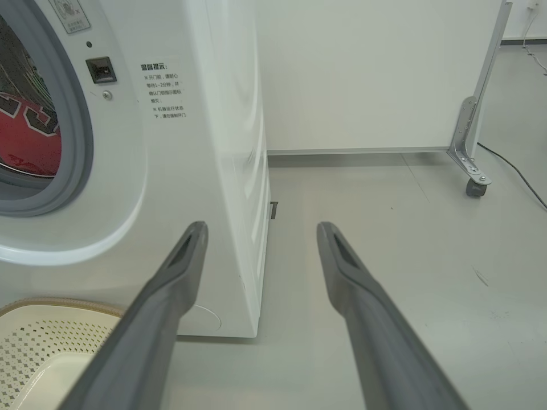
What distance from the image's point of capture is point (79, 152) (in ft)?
0.896

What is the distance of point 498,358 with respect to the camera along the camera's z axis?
1.424 feet

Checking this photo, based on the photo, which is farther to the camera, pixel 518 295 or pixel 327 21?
pixel 327 21

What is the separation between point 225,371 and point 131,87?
16.72 inches

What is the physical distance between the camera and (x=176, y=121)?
242mm

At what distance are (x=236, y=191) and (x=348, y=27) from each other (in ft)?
1.932

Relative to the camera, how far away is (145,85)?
0.225m

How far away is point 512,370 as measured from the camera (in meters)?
0.417

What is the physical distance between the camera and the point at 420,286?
554 millimetres

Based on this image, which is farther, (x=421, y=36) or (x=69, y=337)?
(x=421, y=36)

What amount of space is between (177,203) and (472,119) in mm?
871

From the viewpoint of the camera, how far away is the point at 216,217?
30.3 centimetres

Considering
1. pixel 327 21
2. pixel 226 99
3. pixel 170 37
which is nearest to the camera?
pixel 170 37

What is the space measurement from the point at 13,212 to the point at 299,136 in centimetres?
70.8

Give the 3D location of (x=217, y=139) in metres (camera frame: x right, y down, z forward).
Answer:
(-0.053, -0.060, 0.258)

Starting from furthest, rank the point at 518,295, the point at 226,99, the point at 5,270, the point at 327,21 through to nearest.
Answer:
the point at 327,21, the point at 518,295, the point at 5,270, the point at 226,99

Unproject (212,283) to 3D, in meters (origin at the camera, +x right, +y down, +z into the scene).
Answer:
(-0.084, 0.107, 0.369)

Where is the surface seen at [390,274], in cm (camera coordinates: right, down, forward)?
(23.8, 14.3, 58.3)

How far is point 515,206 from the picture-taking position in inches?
28.99

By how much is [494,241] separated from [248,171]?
22.97 inches

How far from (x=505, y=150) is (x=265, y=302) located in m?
0.974

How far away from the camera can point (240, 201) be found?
0.357 m

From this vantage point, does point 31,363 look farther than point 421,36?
No
